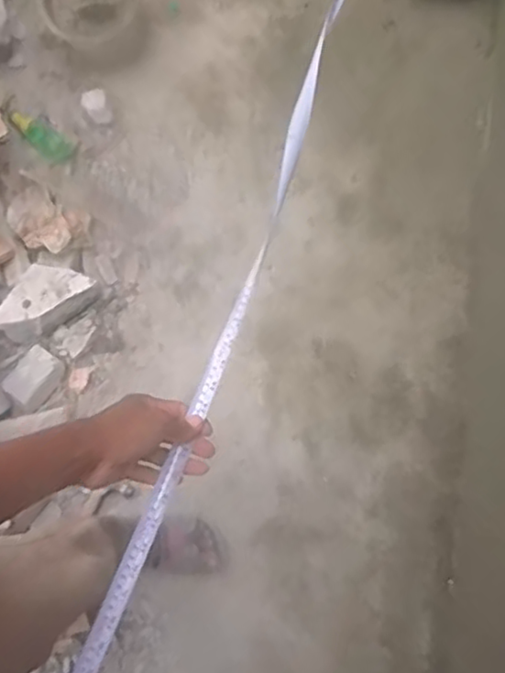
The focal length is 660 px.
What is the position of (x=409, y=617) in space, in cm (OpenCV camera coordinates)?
(30.7, 54.8, 128.8)

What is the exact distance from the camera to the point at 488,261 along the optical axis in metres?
1.439

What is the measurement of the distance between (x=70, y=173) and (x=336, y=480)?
921mm

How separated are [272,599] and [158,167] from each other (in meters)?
0.989

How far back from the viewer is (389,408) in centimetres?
140.9

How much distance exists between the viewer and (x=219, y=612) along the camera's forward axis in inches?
52.11

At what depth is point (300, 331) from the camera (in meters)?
1.447

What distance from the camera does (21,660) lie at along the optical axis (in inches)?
28.23

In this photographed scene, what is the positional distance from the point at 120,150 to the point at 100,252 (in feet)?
0.865

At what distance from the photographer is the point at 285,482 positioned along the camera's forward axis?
1.362 metres

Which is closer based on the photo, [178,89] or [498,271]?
[498,271]

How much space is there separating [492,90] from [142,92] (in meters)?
0.865

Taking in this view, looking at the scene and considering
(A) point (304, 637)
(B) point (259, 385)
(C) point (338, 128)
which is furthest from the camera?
(C) point (338, 128)

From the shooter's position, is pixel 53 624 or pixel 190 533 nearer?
pixel 53 624

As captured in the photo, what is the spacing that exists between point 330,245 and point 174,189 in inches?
15.21

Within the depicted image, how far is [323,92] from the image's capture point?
1.619 m

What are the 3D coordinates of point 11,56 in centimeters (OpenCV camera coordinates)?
(-59.1, -69.0, 163.7)

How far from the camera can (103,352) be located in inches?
56.92

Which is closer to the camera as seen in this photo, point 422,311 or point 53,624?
point 53,624

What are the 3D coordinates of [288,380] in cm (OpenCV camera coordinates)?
(7.8, 9.4, 142.9)

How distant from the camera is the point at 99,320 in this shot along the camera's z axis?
57.39 inches

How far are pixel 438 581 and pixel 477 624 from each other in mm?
113

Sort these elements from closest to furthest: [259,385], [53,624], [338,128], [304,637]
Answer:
1. [53,624]
2. [304,637]
3. [259,385]
4. [338,128]
